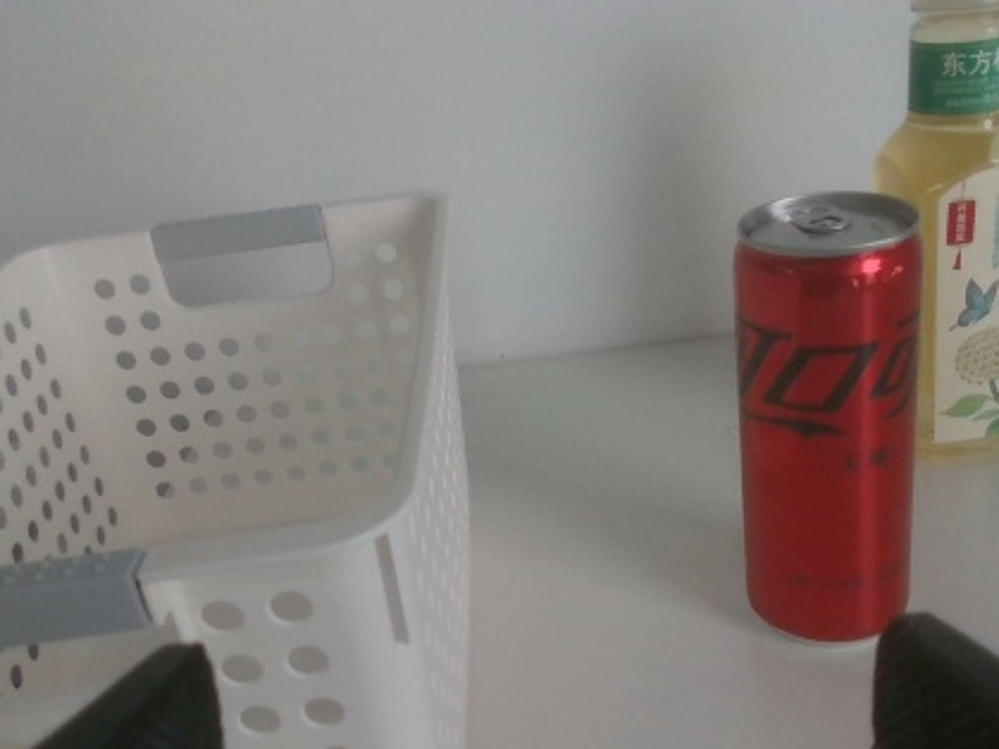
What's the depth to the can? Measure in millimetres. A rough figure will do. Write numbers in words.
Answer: three hundred twenty-three millimetres
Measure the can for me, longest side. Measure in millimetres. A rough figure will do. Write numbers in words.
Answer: one hundred fifty millimetres
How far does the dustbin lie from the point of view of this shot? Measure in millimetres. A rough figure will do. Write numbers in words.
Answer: four hundred ninety-one millimetres
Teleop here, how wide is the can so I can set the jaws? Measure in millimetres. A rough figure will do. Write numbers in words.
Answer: fifty-two millimetres
